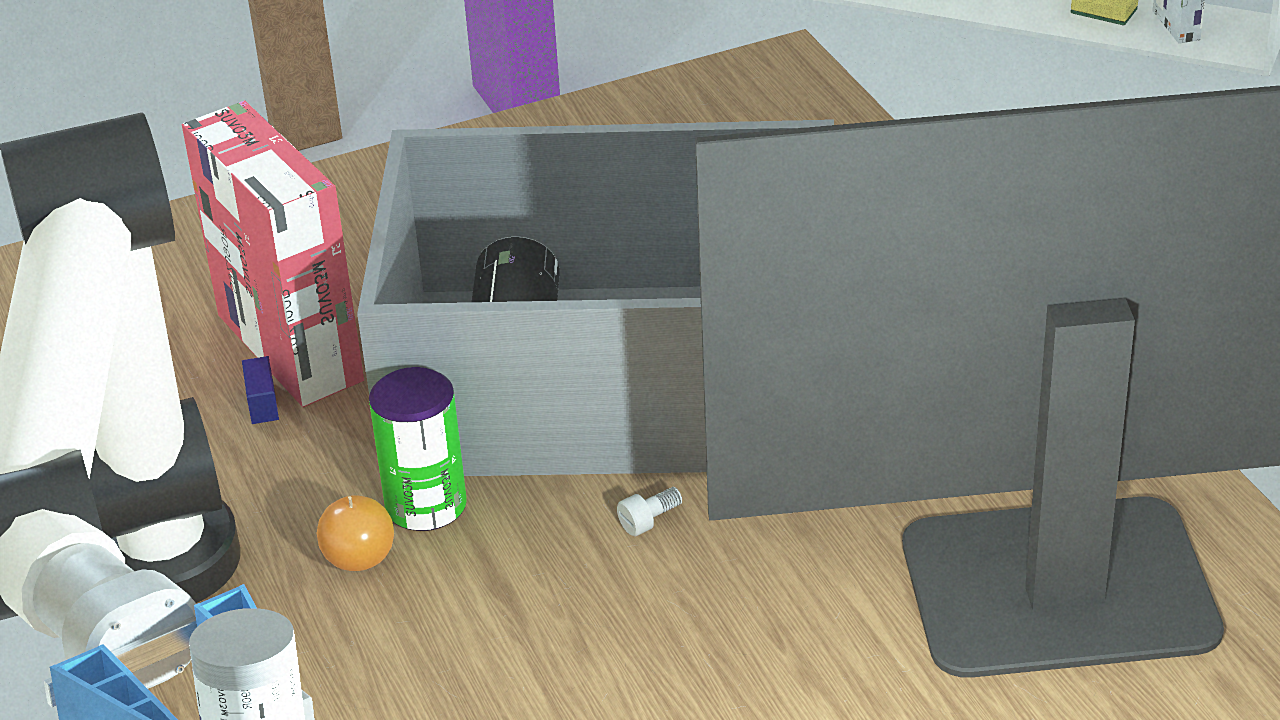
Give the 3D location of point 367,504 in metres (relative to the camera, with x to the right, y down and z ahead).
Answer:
(-0.212, 0.112, 1.875)

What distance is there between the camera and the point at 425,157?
208.1 cm

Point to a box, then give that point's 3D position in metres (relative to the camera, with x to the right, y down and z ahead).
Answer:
(275, 251), at (-0.296, -0.088, 1.954)

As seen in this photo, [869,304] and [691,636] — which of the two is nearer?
[869,304]

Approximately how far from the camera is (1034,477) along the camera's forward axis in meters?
1.762

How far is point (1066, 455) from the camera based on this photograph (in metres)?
1.720

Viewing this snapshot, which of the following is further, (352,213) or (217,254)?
(352,213)

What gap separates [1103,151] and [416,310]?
0.566m

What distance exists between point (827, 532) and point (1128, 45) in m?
1.890

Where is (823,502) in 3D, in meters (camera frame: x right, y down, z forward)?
(0.134, 0.104, 1.762)

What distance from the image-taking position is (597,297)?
2.155m

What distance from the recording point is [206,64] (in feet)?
12.102

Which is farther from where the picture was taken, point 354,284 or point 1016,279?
point 354,284

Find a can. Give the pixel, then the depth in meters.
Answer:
(418, 448), 1.868 meters

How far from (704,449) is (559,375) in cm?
13.8

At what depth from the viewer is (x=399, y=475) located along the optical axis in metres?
1.889

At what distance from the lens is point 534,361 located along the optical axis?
1900 millimetres

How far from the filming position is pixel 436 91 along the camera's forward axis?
3.600 meters

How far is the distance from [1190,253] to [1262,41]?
205.7cm
